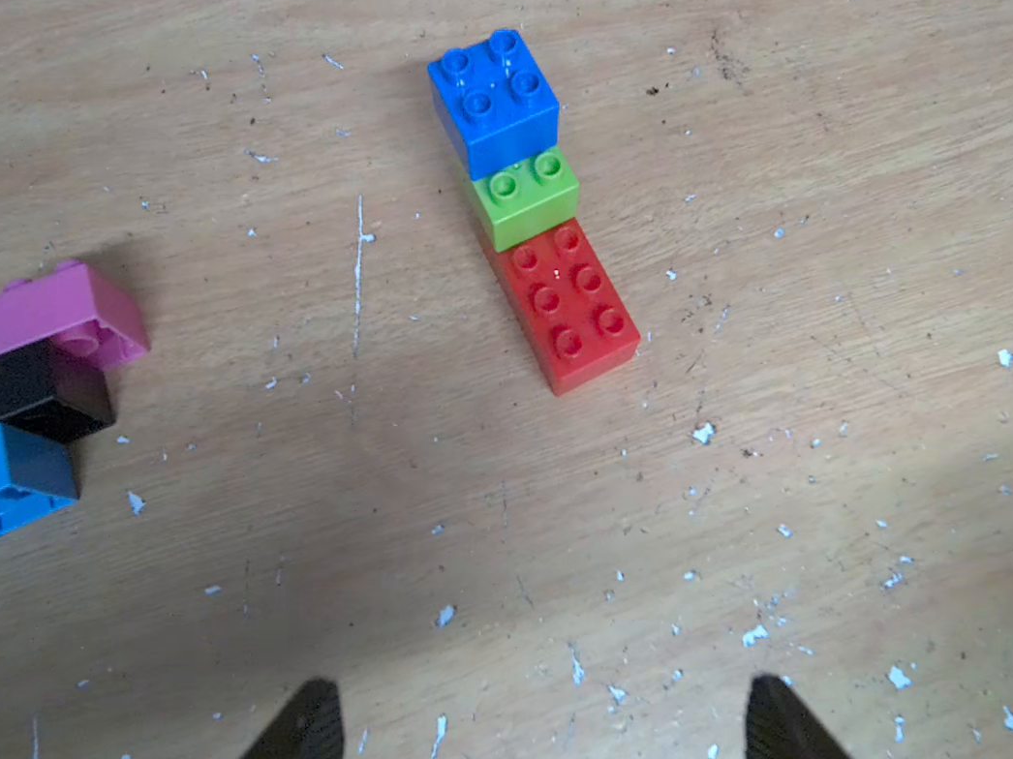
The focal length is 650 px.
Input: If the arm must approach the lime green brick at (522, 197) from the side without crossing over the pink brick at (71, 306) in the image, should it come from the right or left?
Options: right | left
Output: right
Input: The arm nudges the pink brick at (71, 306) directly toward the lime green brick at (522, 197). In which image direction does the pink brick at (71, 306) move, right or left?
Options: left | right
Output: right
